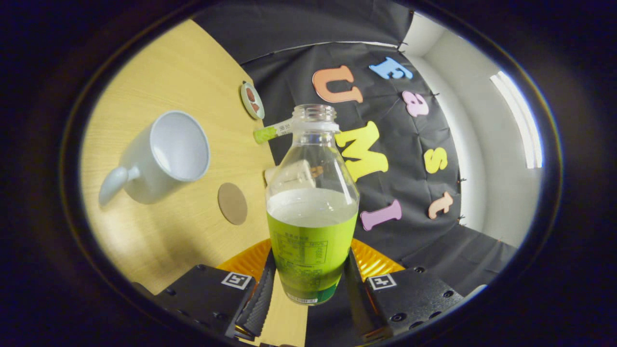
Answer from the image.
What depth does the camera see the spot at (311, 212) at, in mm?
88 mm
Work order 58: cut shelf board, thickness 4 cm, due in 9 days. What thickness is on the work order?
4 cm
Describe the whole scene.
A fisheye view shows a gripper and several items around a light wooden table, including a white mug and a bottle. Beyond the table, colourful letters are fixed to a black cloth. A pale wall and a bright light are at the right.
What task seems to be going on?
Handling objects on a table
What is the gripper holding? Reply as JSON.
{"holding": "clear bottle with a green lower part"}
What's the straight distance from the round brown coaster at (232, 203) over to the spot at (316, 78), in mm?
863 mm
